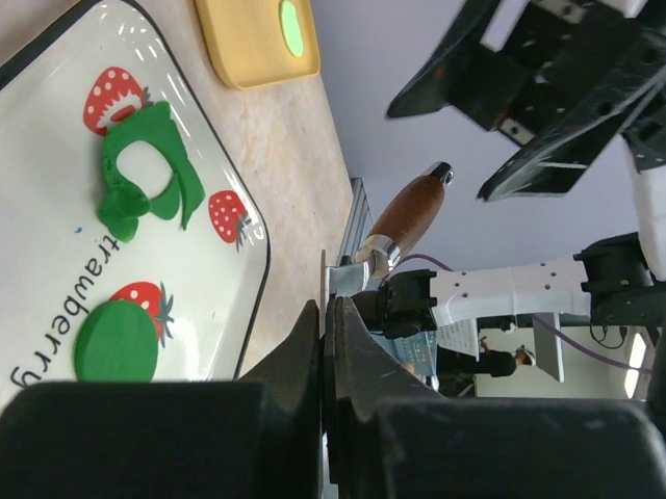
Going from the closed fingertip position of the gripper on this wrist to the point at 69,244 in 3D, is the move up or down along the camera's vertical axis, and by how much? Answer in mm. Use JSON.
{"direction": "up", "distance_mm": 22}

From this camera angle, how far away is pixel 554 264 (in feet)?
1.86

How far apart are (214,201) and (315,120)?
33.3cm

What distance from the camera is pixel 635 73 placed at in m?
0.24

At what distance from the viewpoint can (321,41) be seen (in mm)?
725

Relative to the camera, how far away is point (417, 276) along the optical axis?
2.074 ft

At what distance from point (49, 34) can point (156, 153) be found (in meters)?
0.10

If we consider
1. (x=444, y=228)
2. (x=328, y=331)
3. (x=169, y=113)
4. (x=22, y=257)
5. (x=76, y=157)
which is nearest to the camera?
(x=328, y=331)

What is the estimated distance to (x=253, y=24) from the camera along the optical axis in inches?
19.03

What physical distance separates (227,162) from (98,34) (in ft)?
0.47

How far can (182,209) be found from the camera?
33.9 cm

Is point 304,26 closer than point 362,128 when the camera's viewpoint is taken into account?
Yes

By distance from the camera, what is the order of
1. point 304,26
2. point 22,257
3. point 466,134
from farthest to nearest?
1. point 466,134
2. point 304,26
3. point 22,257

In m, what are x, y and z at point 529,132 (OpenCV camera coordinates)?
(0.139, -0.083, 0.318)

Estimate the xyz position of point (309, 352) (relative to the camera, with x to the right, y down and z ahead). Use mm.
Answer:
(-5, 22, 98)

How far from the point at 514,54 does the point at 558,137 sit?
0.285 ft

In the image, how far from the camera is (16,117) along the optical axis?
21.6 cm

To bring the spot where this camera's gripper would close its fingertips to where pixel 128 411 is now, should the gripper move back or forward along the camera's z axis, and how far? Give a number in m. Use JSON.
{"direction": "back", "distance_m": 0.117}

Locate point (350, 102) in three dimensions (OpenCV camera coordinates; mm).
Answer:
(30, -259, 791)

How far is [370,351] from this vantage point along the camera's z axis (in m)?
0.10

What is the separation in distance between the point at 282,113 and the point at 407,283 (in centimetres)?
28.2

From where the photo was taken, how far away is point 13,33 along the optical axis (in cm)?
22.0

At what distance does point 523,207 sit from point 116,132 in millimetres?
785

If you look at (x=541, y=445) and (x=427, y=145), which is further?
(x=427, y=145)

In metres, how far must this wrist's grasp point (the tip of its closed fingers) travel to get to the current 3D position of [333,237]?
0.56

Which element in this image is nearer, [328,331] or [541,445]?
[541,445]

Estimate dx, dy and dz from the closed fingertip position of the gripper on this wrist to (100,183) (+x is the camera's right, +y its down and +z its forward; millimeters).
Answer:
(-137, -59, 115)
